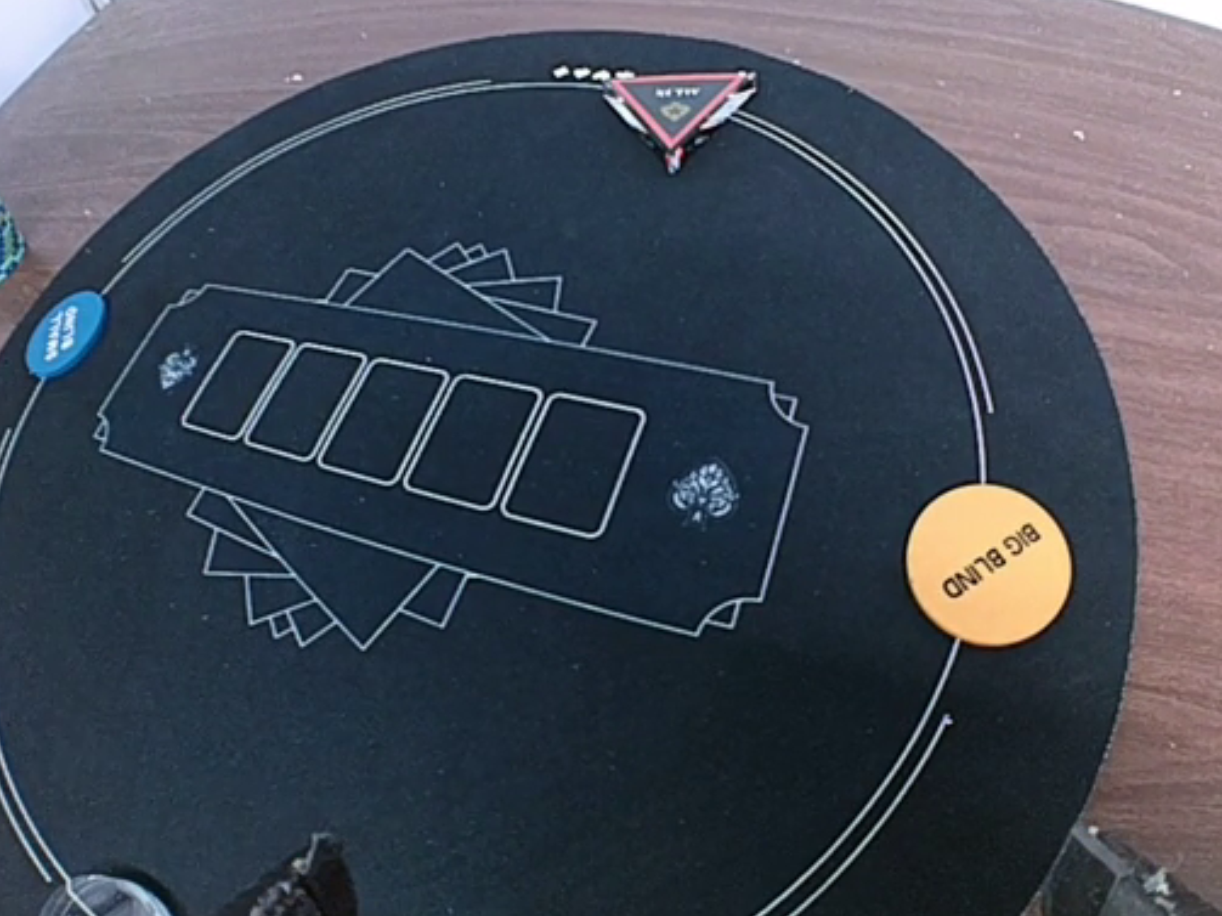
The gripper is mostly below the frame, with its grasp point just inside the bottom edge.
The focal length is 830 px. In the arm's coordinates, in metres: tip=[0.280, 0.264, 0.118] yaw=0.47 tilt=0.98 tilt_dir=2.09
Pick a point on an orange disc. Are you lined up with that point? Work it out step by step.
Orange disc: at (989, 562)
Where the gripper would land, going straight down: (744, 911)
Offset right in the image ≈ 0.072 m
Offset up in the image ≈ 0.090 m
Image right, in the arm's axes = (cos(yaw), sin(yaw)) = (cos(0.47), sin(0.47)) = (0.892, 0.453)
Image up, in the arm's axes = (-sin(yaw), cos(yaw)) = (-0.453, 0.892)
Move = offset right × image right + offset up × image up = 0.072 × (0.892, 0.453) + 0.090 × (-0.453, 0.892) = (0.023, 0.113) m
Goal = tip + move = (0.280, 0.264) + (0.023, 0.113) = (0.303, 0.377) m
Distance to move = √(0.023² + 0.113²) = 0.115 m
Lined up (within 0.02 m)? 0.115 ≥ 0.02, so no
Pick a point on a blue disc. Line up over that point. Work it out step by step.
Blue disc: at (66, 331)
Where the gripper would land, going straight down: (744, 911)
Offset right in the image ≈ -0.300 m
Offset up in the image ≈ 0.209 m
Image right, in the arm's axes = (cos(yaw), sin(yaw)) = (cos(0.47), sin(0.47)) = (0.892, 0.453)
Image up, in the arm's axes = (-sin(yaw), cos(yaw)) = (-0.453, 0.892)
Move = offset right × image right + offset up × image up = -0.300 × (0.892, 0.453) + 0.209 × (-0.453, 0.892) = (-0.362, 0.051) m
Goal = tip + move = (0.280, 0.264) + (-0.362, 0.051) = (-0.082, 0.315) m
Distance to move = √((-0.362)² + 0.051²) = 0.366 m
Already lined up (within 0.02 m)? 0.366 ≥ 0.02, so no
